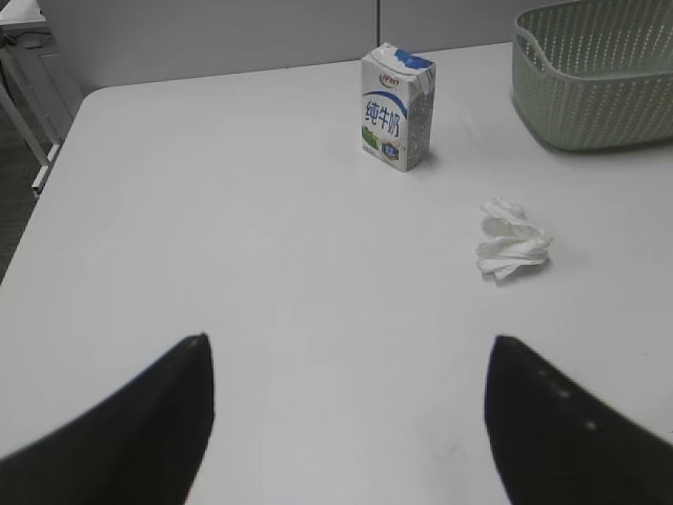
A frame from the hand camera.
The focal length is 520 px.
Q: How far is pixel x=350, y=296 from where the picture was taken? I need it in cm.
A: 41.3 centimetres
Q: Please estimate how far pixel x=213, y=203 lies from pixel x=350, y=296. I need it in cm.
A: 17.8 centimetres
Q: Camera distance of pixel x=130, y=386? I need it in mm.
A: 94 millimetres
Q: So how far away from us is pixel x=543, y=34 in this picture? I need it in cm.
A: 57.6 centimetres
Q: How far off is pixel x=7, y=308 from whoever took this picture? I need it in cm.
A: 43.1 centimetres
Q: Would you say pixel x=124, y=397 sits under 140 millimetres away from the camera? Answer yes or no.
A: Yes
